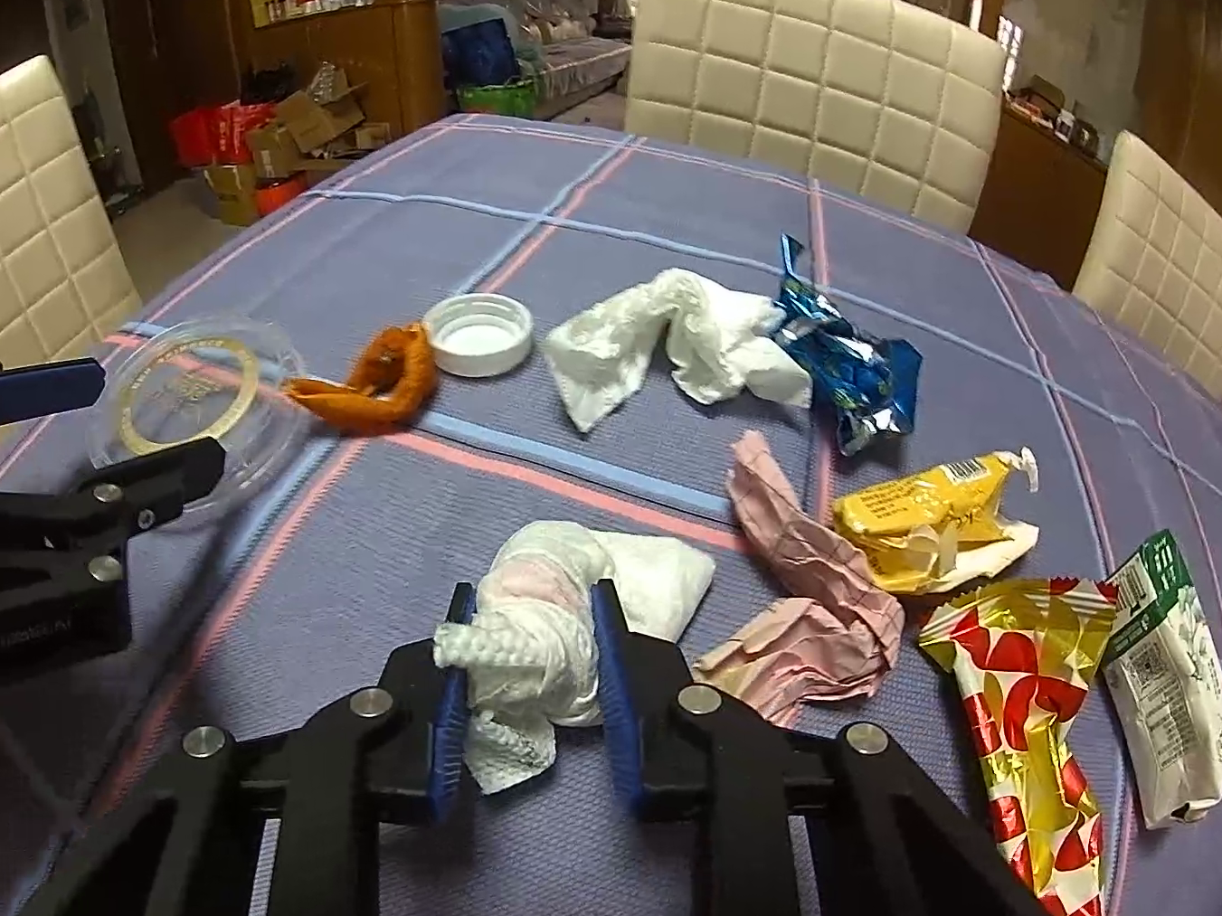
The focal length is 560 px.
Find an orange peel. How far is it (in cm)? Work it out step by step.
Position in the image: (382, 382)
Edge pixels: (319, 418), (435, 355)
Span in pixels = √((435 − 319)² + (418 − 355)²) = 132 px
True span ≈ 4.4 cm
Depth = focal length × true span / span in pixels = 560 × 4.4 / 132 = 18.7 cm
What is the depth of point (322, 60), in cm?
171.8
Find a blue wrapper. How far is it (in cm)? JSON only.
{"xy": [849, 375], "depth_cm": 17.0}
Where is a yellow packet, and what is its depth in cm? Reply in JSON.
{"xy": [923, 518], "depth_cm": 13.4}
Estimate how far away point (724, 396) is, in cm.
18.2
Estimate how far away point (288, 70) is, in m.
1.723
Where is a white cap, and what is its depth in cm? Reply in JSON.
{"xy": [480, 335], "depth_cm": 20.0}
